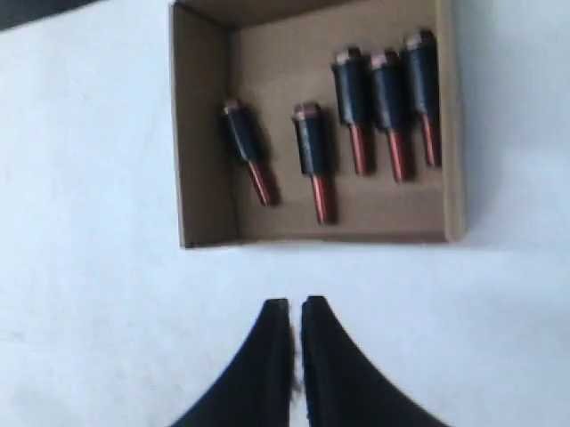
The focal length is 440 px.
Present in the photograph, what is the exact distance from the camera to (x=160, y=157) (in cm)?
31.1

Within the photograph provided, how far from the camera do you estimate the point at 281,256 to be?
26.7cm

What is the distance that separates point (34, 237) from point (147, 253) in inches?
5.09

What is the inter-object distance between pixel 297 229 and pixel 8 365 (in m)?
0.325

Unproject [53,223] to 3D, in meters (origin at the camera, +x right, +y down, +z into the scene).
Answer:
(-0.194, 0.024, 0.365)

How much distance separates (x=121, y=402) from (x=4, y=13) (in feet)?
1.162

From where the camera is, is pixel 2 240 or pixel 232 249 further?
pixel 2 240

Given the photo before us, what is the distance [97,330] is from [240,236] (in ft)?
0.508

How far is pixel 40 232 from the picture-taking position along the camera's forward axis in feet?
1.223

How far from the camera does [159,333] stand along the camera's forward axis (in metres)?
0.314

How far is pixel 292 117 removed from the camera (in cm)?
25.4

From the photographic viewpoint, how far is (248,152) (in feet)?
0.879

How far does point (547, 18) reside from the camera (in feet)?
0.658

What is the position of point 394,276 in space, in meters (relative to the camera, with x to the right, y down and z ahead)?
(0.057, 0.044, 0.234)

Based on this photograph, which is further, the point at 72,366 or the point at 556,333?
the point at 72,366

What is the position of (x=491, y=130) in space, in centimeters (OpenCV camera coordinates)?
(9.8, -3.1, 21.2)

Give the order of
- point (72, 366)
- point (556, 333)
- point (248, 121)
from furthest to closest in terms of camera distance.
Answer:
point (72, 366)
point (248, 121)
point (556, 333)

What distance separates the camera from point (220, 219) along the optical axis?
273mm

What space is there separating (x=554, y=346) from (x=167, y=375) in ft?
0.793

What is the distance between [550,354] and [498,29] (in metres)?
0.154

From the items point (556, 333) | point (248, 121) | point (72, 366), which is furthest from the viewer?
point (72, 366)

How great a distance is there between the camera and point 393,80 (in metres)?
0.227
